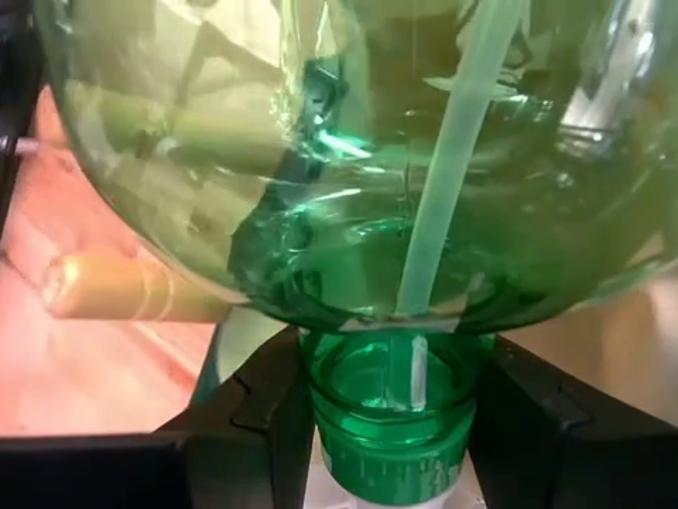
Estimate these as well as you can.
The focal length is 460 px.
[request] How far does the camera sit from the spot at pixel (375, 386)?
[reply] 7.4 cm
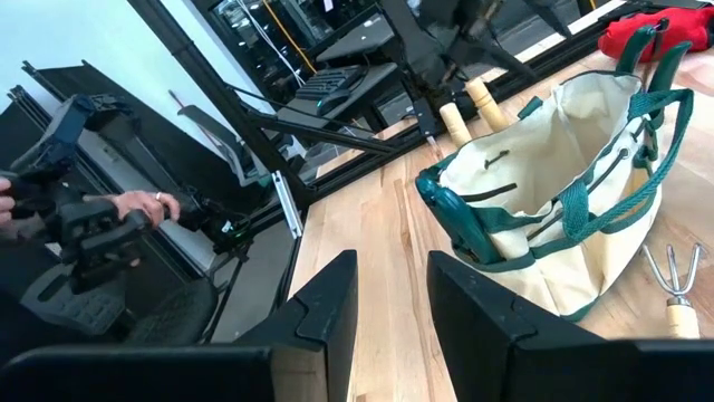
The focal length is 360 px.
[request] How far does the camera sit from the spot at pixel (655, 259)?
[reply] 32.1 cm
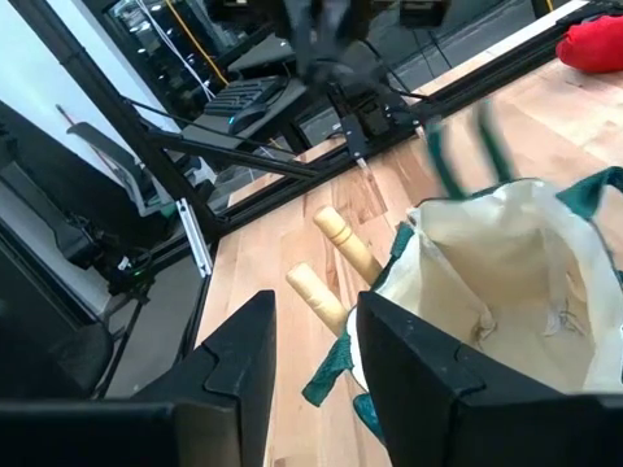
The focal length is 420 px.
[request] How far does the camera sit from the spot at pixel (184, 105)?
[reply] 354.2 cm
